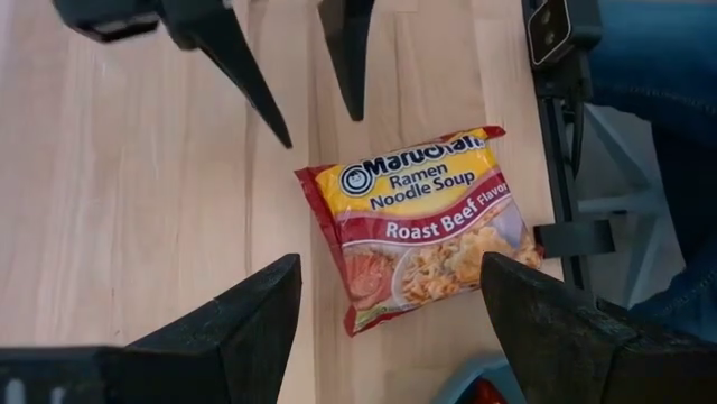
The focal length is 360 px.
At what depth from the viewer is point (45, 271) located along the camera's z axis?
0.813 ft

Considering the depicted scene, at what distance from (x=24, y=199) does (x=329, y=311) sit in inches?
9.13

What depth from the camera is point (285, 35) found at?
0.290 m

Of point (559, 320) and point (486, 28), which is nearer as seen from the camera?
point (559, 320)

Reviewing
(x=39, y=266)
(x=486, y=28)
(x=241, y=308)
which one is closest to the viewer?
(x=241, y=308)

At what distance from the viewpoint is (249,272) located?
0.837ft

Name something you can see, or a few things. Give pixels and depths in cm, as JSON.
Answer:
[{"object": "packet", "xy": [420, 229], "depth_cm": 22.7}]

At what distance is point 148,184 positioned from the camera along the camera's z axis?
26.3 centimetres

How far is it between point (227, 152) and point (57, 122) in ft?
0.422

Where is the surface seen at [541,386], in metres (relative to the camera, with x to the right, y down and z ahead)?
(0.038, 0.039, 0.077)

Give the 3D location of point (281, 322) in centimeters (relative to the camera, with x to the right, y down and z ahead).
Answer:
(-1.9, 2.7, 8.5)

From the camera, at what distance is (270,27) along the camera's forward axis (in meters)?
0.291

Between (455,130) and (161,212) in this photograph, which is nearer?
(161,212)

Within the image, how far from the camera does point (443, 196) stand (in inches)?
9.08

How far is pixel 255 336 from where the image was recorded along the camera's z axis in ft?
0.229

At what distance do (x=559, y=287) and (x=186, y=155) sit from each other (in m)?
0.263

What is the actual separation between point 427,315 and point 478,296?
1.58 inches

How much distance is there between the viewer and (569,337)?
0.067 metres
